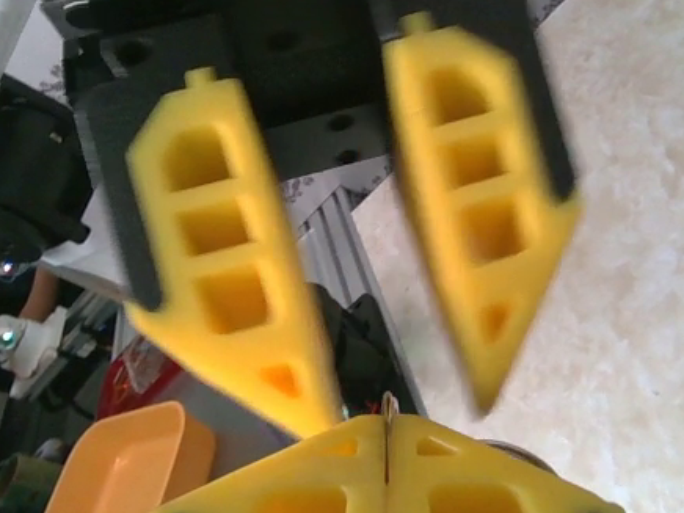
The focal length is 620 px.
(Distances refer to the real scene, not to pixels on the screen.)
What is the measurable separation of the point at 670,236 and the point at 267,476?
46.7cm

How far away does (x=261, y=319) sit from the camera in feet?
0.380

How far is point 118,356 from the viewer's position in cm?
113.3

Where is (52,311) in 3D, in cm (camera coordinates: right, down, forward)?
(-64.5, 12.1, 143.3)

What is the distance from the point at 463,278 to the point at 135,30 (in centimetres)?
7.7

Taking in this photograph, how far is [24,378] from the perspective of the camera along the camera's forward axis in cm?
139.3

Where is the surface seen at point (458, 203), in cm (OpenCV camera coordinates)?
(2.0, -0.9, 10.4)

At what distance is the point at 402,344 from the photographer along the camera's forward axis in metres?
0.630

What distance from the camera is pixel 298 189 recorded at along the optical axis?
0.862m

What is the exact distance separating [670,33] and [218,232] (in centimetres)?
58.3

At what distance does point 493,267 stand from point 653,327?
0.395 metres

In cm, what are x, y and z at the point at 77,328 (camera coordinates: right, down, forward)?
(-55.8, 15.1, 135.8)

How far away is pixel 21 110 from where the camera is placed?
0.383 metres

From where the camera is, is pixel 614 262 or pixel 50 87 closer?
pixel 614 262

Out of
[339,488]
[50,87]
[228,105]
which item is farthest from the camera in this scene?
[50,87]

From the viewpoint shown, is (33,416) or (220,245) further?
(33,416)

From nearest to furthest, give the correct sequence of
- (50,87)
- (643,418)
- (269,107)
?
(269,107), (643,418), (50,87)

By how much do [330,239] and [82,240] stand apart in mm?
447

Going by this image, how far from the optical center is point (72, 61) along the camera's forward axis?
0.408 feet

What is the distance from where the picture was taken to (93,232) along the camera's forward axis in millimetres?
418

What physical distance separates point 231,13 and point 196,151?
1.21 inches

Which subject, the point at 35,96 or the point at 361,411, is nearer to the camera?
the point at 35,96

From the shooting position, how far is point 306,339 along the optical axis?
101 mm
